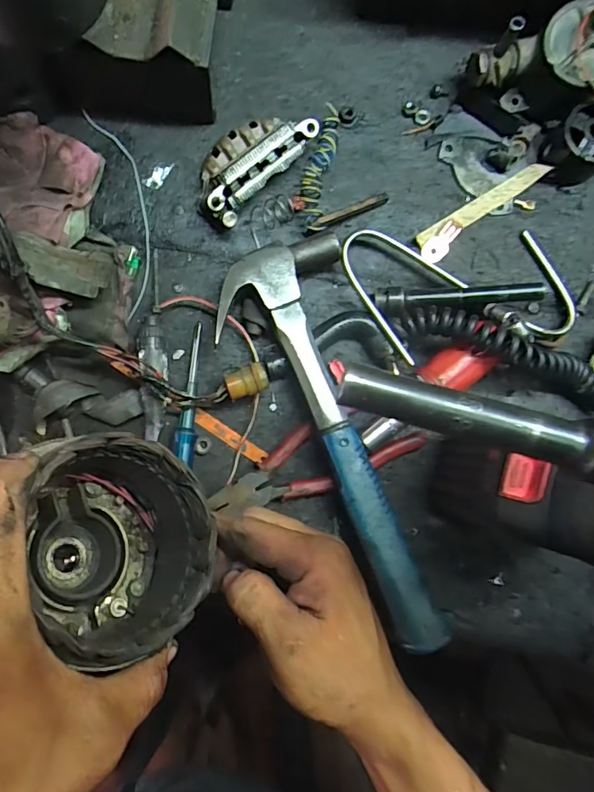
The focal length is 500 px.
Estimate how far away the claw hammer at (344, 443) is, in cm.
40.0
